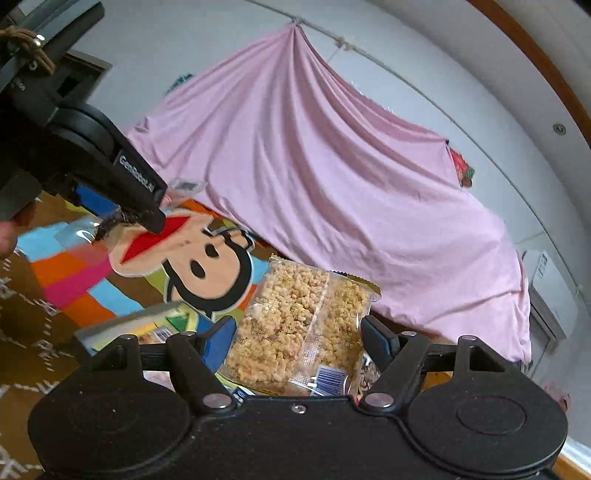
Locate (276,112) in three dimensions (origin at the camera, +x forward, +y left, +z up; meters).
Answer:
(0.918, 0.086, 0.523)

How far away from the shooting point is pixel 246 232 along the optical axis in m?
0.75

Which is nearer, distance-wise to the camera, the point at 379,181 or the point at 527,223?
the point at 379,181

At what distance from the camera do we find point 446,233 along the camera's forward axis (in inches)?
28.75

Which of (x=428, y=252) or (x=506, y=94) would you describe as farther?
(x=506, y=94)

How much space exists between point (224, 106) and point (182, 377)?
3.527 ft

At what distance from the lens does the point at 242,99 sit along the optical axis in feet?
3.06

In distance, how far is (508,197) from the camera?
4.047 feet

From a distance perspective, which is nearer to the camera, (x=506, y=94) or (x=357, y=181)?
(x=357, y=181)

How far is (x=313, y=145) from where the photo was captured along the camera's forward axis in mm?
858

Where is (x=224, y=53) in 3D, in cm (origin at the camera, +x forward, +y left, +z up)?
(102.7, 36.1, 96.1)

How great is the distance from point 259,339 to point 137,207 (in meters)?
0.10

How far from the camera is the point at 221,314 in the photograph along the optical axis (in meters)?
0.52

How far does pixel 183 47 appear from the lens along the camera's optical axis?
1006 millimetres

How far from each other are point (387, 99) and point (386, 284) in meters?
0.94

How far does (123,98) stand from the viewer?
0.99 metres

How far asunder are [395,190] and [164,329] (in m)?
0.72

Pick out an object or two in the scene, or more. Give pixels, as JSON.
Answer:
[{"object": "colourful snack box", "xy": [148, 325]}, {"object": "white air conditioner", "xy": [550, 295]}]
